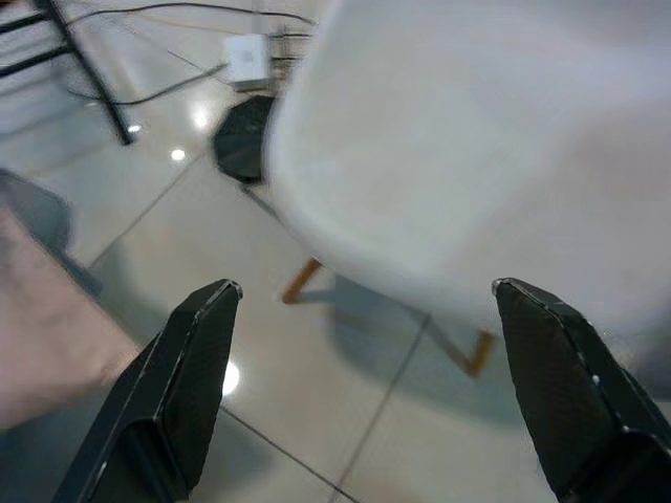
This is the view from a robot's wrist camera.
Query: Is the spot at [180, 408] more in the foreground than the shiny tiled floor @ [190, 232]?
Result: Yes
Query: Tell which is farther away: the spot at [412, 161] or the white power strip @ [250, 59].
Result: Probably the white power strip @ [250, 59].
Query: Is it the spot at [132, 135] or the spot at [259, 270] that's closer to the camera?
Result: Going with the spot at [259, 270].
Query: distance camera the spot at [163, 215]
Result: Roughly 94.3 cm from the viewpoint.
Query: the depth at the spot at [455, 202]?
Result: 49.1 cm.
